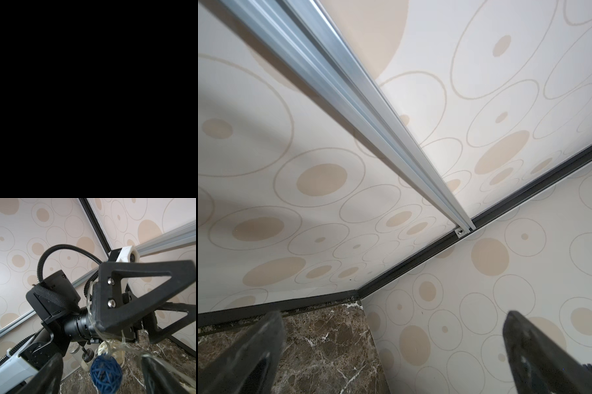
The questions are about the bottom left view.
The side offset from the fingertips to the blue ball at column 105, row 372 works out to 0.1 in to the right.
